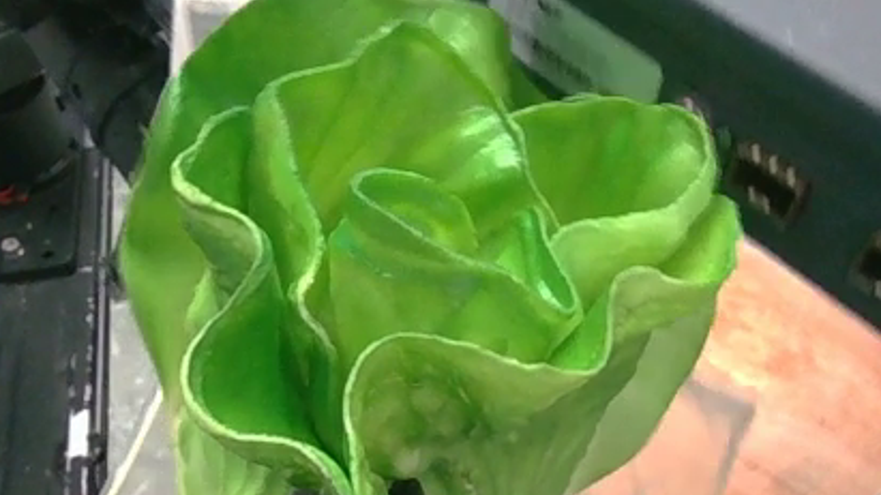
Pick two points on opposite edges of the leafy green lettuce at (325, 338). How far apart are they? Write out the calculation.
Physical size: about 8.1 cm
Endpoints: (126, 222), (579, 487)
Size in the image = sqrt((579 - 126)^2 + (487 - 222)^2) = 525 px
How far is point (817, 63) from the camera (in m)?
0.154
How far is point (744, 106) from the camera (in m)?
0.169
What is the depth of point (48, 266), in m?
0.552
